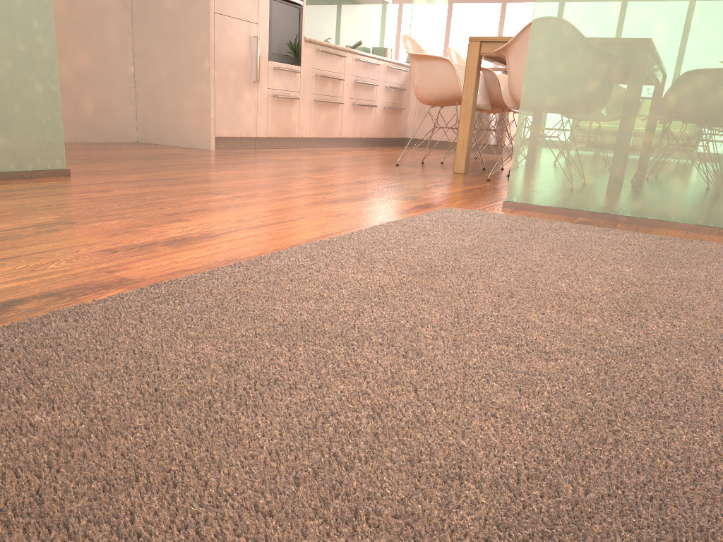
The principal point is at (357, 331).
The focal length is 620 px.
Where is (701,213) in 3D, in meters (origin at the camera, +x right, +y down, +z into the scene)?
(1.22, -0.42, 2.21)

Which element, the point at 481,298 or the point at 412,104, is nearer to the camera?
the point at 481,298

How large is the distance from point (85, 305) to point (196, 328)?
0.18 meters

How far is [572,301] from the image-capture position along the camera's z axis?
3.68 feet

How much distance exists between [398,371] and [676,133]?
192cm

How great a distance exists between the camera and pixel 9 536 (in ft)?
1.43

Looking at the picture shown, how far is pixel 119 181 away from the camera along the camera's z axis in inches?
97.9

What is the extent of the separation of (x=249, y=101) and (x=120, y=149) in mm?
1174

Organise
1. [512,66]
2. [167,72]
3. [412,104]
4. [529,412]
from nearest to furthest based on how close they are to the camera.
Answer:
1. [529,412]
2. [512,66]
3. [167,72]
4. [412,104]

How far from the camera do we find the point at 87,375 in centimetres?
70

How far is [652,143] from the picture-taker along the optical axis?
2225 millimetres

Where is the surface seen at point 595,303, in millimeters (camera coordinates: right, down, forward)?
(433, -50, 1130)

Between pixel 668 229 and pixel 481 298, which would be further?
pixel 668 229

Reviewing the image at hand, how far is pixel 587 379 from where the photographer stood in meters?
0.78

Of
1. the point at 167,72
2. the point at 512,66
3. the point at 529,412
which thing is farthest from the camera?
the point at 167,72

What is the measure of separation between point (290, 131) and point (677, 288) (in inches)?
177

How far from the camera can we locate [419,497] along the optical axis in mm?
509

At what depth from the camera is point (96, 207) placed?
186 cm

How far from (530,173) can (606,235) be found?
647 millimetres

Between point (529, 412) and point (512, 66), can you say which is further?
point (512, 66)

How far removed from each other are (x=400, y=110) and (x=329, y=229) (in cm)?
582

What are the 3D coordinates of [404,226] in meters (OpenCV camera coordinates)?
(0.14, -0.30, 1.79)

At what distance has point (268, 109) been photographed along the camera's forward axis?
4.97m
